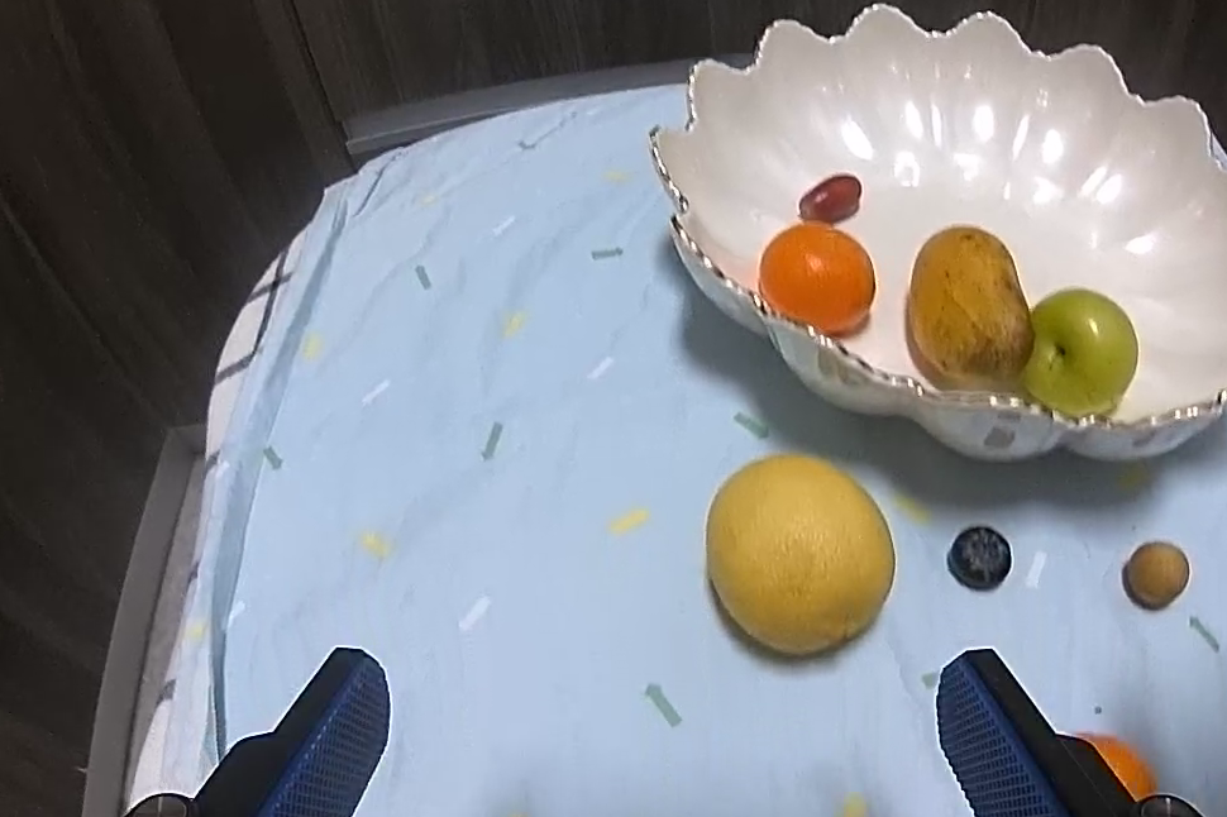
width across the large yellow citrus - 0.054 metres.
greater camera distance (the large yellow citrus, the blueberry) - The blueberry.
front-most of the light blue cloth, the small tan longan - The small tan longan.
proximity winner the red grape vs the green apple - The green apple.
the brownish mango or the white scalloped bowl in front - The brownish mango.
